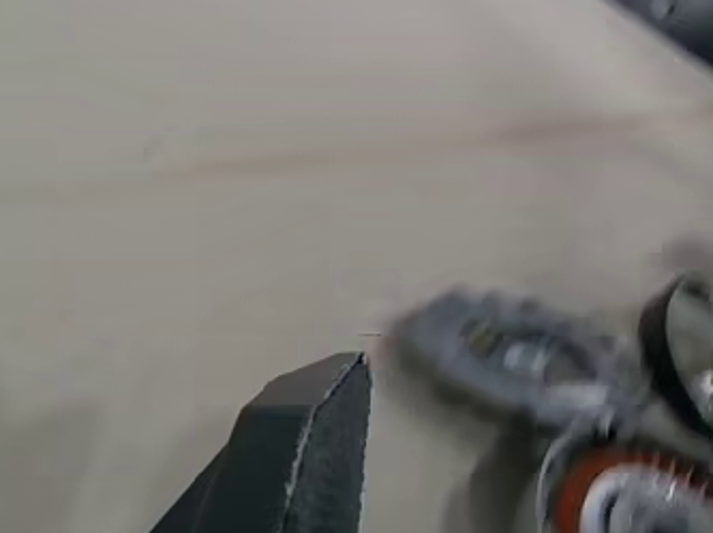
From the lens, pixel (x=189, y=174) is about 33.1cm away.
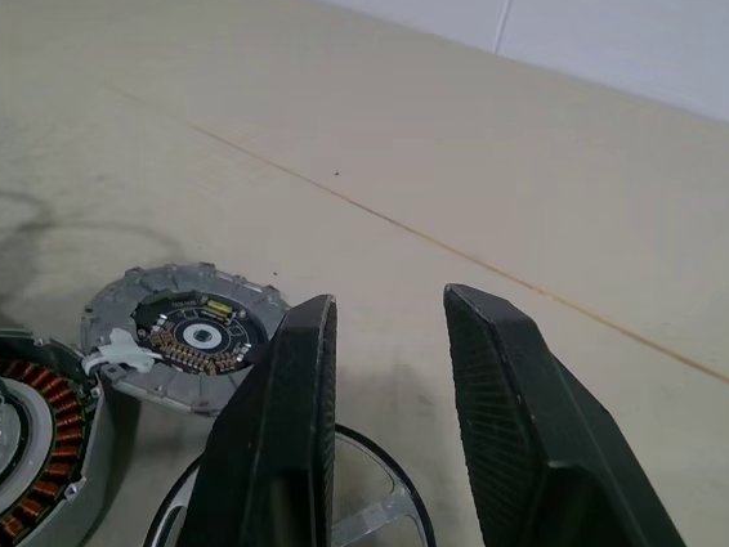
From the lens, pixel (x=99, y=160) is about 30.1cm away.
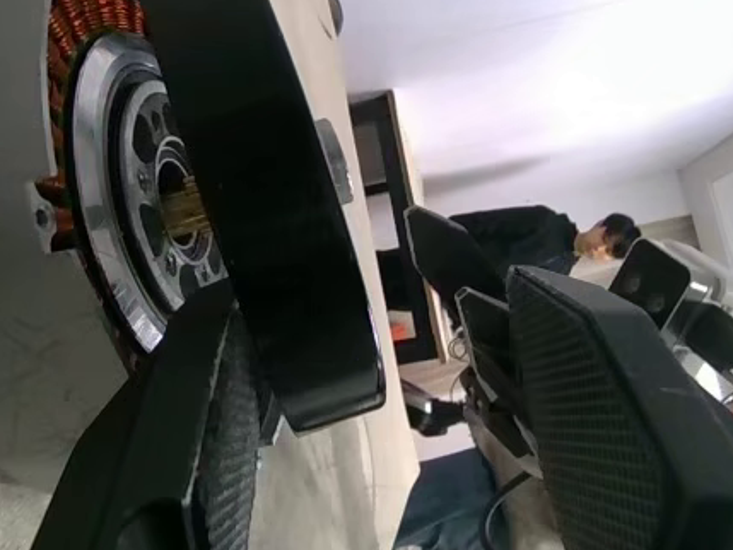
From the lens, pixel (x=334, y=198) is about 8.6cm away.
